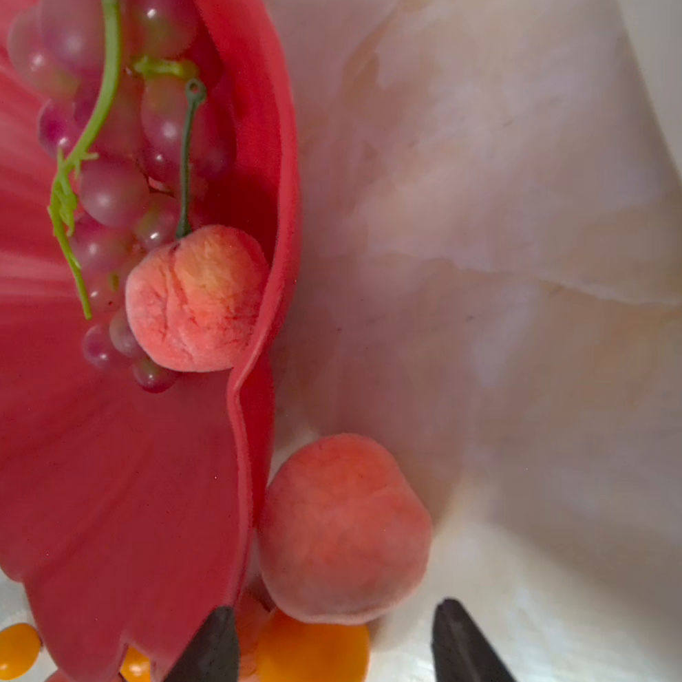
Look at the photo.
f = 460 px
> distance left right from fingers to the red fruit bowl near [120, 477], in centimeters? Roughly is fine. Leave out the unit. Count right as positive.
-9
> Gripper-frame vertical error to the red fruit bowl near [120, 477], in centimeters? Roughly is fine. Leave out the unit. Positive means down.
5
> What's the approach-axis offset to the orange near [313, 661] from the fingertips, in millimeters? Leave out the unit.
13
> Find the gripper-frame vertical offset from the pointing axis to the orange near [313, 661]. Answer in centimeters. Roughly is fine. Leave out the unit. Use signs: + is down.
3
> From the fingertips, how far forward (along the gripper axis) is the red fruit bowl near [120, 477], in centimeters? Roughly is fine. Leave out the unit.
10
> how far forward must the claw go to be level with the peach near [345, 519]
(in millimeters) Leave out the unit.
14
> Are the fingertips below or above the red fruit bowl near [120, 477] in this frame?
below
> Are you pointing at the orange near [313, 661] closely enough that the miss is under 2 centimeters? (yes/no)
no
